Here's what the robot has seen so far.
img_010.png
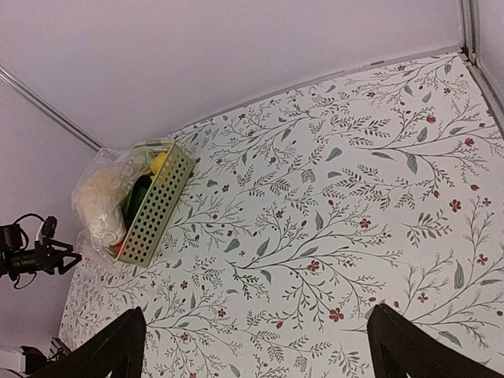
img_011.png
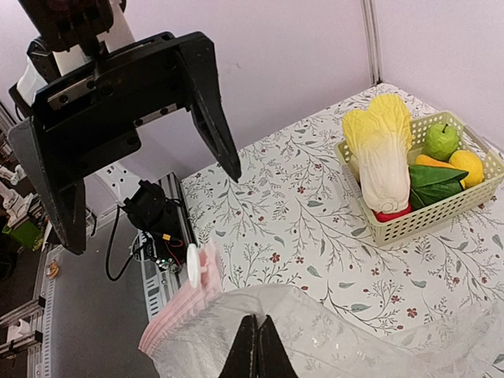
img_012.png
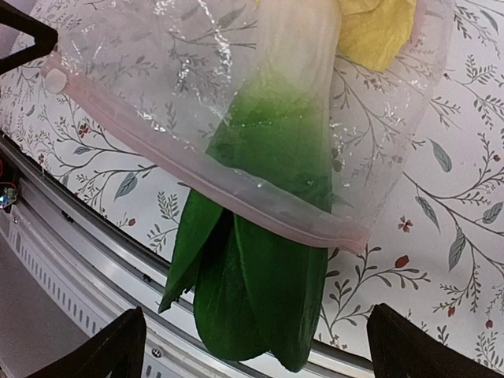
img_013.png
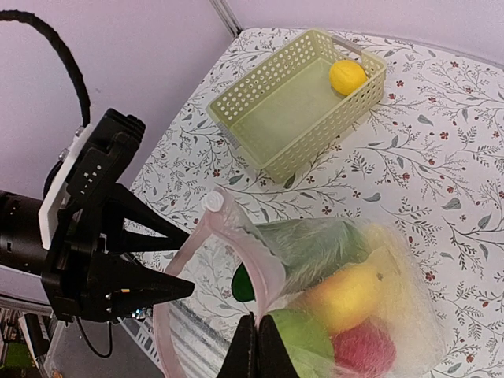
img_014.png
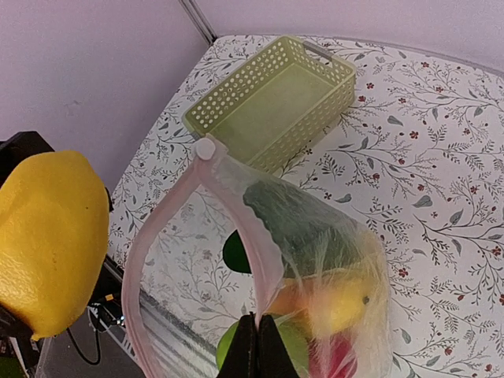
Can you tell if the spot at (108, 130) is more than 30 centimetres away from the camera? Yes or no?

yes

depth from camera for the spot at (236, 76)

Somewhere near 52.5 centimetres.

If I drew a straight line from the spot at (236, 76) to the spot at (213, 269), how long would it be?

38.2 centimetres

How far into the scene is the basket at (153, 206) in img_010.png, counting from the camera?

Roughly 53.4 centimetres from the viewpoint.

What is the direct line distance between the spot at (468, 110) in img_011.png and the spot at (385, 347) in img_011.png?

About 58.4 centimetres apart.

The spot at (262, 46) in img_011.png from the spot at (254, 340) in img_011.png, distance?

Close to 68.9 centimetres.

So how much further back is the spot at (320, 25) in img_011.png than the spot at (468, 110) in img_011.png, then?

It's 13.4 centimetres farther away.

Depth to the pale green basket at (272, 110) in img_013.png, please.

54.4 centimetres or so.

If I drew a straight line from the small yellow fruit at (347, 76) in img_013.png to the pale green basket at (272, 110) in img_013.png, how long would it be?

Around 17.4 centimetres, point to point.

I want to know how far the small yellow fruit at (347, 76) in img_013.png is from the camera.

Somewhere near 43.4 centimetres.

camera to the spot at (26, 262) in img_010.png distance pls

The camera is 46.9 centimetres from the spot at (26, 262) in img_010.png.

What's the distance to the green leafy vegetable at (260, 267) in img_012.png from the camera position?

About 10.0 centimetres from the camera.

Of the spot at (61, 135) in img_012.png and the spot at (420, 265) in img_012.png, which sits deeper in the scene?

I think the spot at (61, 135) in img_012.png.

